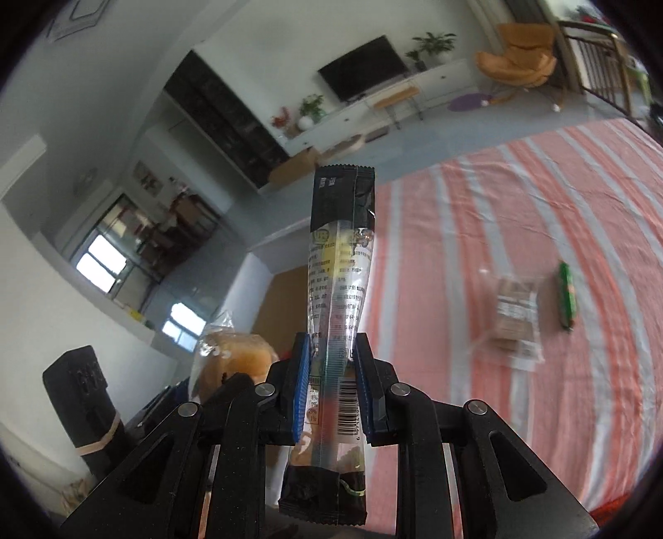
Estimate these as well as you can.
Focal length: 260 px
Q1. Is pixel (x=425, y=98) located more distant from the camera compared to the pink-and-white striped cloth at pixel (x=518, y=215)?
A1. yes

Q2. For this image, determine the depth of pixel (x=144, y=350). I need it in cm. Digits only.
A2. 170.2

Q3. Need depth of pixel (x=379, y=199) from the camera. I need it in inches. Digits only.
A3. 23.9

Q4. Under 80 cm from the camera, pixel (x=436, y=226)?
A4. yes

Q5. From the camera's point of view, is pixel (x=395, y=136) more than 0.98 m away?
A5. yes

